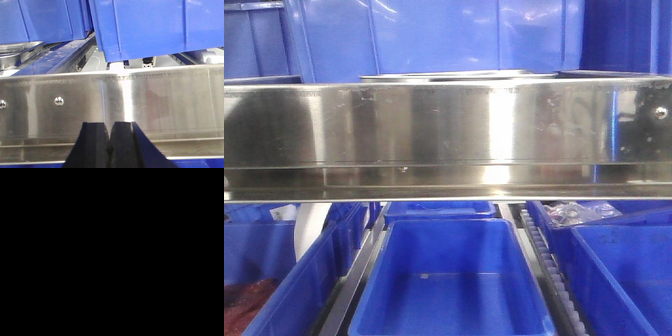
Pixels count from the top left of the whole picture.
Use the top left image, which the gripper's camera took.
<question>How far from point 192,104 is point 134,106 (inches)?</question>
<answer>Straight line: 2.2 in.</answer>
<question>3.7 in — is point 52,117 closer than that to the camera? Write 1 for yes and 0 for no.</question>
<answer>0</answer>
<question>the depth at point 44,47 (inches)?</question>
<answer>Maybe 19.6 in.</answer>
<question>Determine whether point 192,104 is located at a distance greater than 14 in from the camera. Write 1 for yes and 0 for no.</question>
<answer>0</answer>
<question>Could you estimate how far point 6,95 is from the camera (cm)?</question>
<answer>21.0 cm, roughly.</answer>
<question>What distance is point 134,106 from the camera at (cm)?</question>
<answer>It's 21.0 cm away.</answer>
